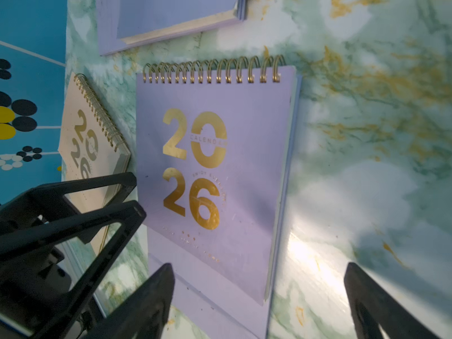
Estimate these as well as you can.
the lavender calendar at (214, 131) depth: 13.6cm
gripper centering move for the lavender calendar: Left by 2.9cm and up by 4.8cm
